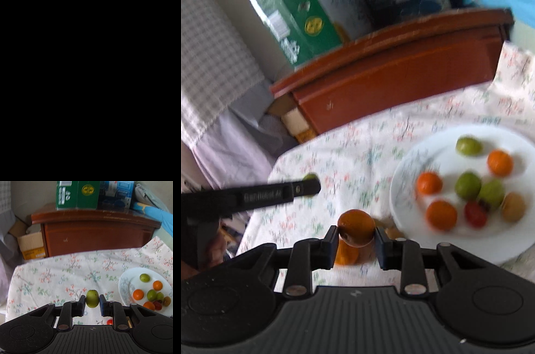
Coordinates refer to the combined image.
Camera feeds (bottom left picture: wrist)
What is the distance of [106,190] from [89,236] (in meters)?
0.335

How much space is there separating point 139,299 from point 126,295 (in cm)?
3.8

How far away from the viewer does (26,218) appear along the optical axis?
552 millimetres

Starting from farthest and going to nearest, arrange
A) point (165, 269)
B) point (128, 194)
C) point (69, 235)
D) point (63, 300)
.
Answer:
point (128, 194), point (165, 269), point (69, 235), point (63, 300)

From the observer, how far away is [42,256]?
1.563 ft

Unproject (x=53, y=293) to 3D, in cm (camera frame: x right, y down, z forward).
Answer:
(-8.8, 6.8, 25.0)

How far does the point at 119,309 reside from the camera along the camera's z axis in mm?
85

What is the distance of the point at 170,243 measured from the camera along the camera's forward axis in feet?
1.013

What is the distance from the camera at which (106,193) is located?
0.432 meters

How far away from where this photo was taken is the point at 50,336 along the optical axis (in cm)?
4.7

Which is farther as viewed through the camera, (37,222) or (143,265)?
(143,265)

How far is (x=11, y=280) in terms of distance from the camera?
269 millimetres

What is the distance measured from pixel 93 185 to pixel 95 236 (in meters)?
0.172

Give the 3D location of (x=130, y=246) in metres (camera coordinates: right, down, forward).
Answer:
(0.191, -0.093, 0.405)

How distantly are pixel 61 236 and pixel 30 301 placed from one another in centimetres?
21.0

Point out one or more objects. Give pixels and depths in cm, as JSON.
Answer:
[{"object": "small oval green fruit", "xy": [92, 298], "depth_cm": 15.0}, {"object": "floral cotton cloth", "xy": [60, 274], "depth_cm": 30.1}]

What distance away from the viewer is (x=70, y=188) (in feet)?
0.676

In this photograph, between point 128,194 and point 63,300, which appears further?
point 128,194
